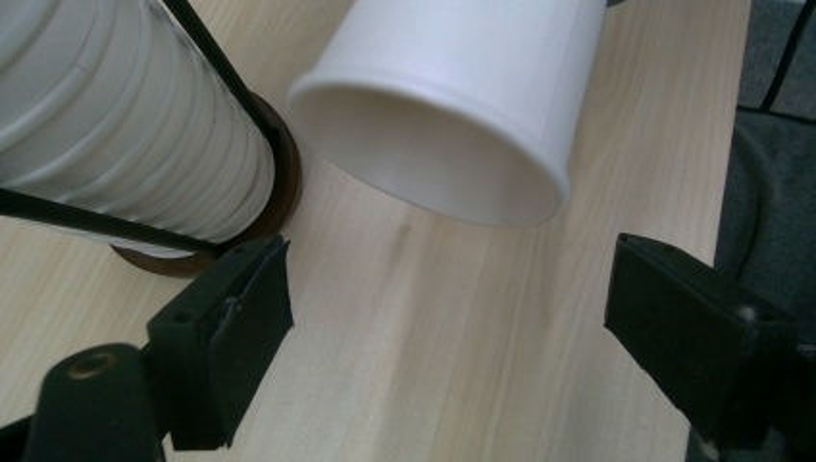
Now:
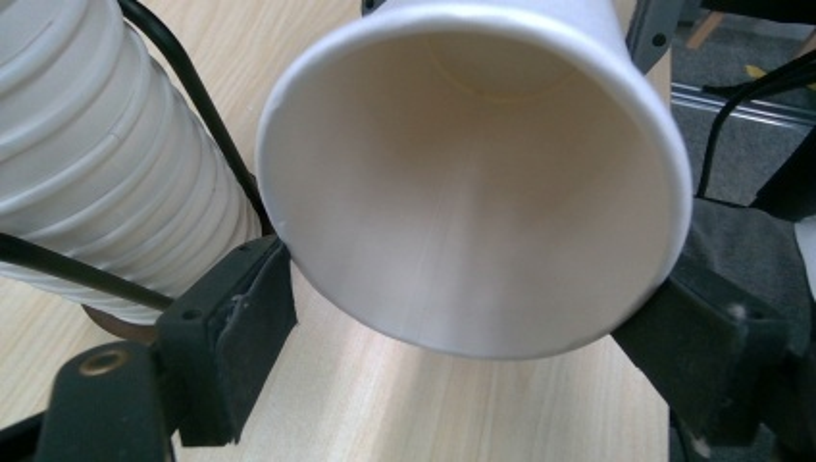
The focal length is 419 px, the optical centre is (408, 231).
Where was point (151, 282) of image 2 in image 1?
[159, 221]
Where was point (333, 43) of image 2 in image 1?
moved
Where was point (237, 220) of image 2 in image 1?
[245, 151]
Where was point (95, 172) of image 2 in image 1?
[67, 111]
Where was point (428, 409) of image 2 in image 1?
[447, 343]
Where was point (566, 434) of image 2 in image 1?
[589, 371]
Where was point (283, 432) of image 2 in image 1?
[306, 361]
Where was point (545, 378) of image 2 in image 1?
[571, 316]
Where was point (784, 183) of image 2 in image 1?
out of view
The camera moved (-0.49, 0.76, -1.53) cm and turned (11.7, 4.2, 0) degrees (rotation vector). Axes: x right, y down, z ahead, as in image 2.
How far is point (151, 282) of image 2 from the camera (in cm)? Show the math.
Same point in image 1: (159, 221)
Lens distortion: small
Without the rotation = (159, 221) rotated by (-11.7, -4.2, 0) degrees = (111, 309)
Parallax in x = 111 - 151 = -40 px
Pixels from centre = 111 - 408 = -297 px
Depth = (focal length * move right - pixels from centre * move ahead) / parallax = (419 * (-0.49) - (-297) * (-1.53)) / (-40) = (-205.31 - 454.41) / (-40) = -659.72 / (-40) = 16.5 cm
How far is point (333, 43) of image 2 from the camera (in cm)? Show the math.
Same point in image 1: it moved, so can't triangulate
Depth by eye ~ 6.2 cm
